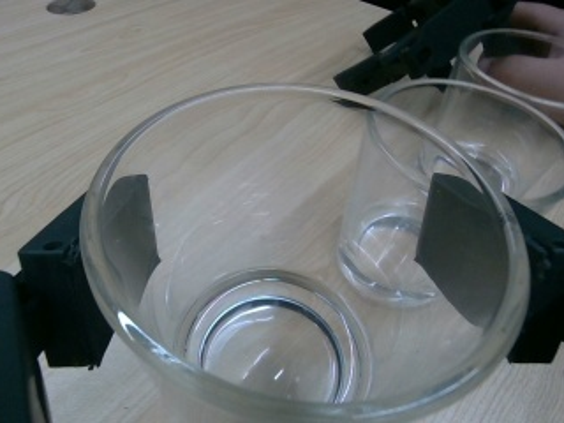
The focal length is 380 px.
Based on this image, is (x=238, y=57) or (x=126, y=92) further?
(x=238, y=57)

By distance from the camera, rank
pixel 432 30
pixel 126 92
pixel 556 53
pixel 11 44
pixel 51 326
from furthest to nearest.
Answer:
pixel 11 44
pixel 126 92
pixel 432 30
pixel 556 53
pixel 51 326

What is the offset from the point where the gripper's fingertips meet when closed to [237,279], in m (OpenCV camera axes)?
(-0.018, 0.032, 0.046)

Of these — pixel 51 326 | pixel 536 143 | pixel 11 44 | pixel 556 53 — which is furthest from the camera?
pixel 11 44

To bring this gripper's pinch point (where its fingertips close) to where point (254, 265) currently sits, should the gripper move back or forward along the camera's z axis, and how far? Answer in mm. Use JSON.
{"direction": "forward", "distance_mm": 47}

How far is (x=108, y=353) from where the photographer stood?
0.525ft

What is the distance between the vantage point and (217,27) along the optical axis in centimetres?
38.0

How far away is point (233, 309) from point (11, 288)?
0.098m

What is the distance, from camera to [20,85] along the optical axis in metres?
0.291

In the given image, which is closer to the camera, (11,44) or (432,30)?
(432,30)

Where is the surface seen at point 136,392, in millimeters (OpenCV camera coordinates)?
(-59, 73, 151)

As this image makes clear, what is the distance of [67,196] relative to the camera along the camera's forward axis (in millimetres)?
218

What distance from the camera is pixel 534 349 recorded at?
0.262 ft

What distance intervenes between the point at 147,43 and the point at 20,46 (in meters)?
0.112

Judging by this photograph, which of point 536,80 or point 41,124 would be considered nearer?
point 536,80

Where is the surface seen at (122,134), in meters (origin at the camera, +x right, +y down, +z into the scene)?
(-0.110, -0.053, 0.259)

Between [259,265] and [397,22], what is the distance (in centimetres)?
27.9

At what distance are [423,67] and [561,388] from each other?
0.607 ft

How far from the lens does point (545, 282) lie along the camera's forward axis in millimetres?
74

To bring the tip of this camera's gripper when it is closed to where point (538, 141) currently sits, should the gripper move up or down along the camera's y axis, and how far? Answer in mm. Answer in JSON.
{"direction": "up", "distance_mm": 24}

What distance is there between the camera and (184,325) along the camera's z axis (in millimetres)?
138

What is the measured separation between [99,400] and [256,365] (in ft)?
0.213

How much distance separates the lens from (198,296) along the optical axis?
0.143 m

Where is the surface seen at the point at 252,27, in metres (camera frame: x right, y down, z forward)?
(-0.030, -0.186, 0.385)

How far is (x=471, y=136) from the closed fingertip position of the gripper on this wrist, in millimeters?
115

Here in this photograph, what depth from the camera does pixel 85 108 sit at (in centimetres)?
27.6

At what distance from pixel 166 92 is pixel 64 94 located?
0.256 ft
